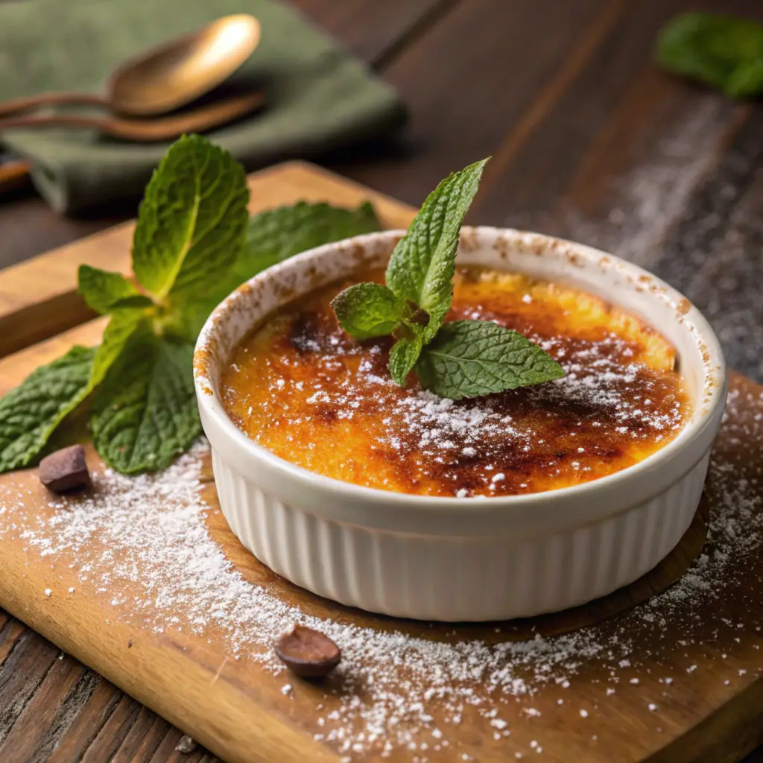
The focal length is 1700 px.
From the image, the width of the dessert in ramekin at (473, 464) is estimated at 10.5cm.
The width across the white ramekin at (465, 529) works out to 10.0cm.
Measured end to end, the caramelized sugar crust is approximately 10.0cm.
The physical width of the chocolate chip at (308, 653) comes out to 1.3cm.
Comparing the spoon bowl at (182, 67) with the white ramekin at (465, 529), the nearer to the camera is the white ramekin.
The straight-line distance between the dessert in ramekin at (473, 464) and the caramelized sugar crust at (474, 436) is 0.9cm.
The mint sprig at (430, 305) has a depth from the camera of 37.4cm.
